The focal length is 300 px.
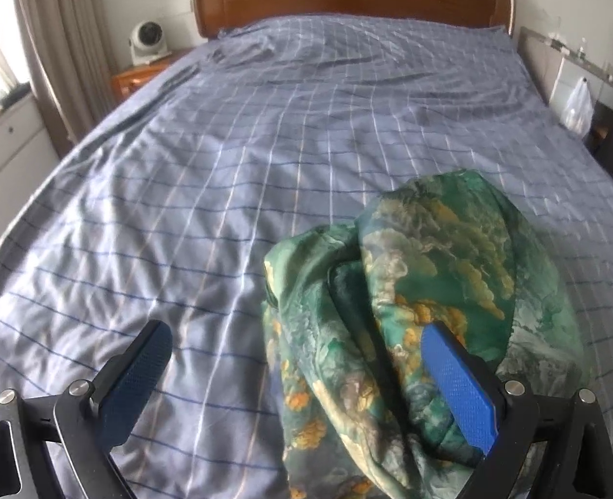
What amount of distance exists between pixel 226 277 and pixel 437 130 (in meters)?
0.544

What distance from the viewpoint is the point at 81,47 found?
1095 mm

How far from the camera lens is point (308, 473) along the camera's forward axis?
16.6 centimetres

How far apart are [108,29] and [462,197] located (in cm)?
228.3

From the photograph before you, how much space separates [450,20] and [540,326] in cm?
175.4

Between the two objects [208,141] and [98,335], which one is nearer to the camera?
[98,335]

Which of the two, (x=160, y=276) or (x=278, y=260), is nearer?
(x=278, y=260)

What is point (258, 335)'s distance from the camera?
0.293 metres

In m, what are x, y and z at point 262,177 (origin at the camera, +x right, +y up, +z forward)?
(-0.068, 0.111, 0.451)

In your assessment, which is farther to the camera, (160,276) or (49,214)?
(49,214)

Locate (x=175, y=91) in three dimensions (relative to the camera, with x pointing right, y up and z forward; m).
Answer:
(-0.378, 0.457, 0.723)

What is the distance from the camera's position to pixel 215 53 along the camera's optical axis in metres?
1.021

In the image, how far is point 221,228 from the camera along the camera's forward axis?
15.17 inches

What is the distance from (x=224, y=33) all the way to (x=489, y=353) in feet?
5.672

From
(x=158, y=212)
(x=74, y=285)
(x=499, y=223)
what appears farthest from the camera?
(x=158, y=212)

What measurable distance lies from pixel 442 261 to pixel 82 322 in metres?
0.379

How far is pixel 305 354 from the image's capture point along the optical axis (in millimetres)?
175

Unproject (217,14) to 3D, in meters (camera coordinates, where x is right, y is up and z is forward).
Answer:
(-0.474, 1.279, 1.216)

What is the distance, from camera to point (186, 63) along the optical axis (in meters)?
1.024

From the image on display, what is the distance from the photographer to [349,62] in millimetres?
924

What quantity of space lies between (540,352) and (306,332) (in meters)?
0.152

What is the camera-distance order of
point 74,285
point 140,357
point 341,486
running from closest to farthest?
point 140,357
point 341,486
point 74,285

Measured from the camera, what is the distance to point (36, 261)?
1.088 ft
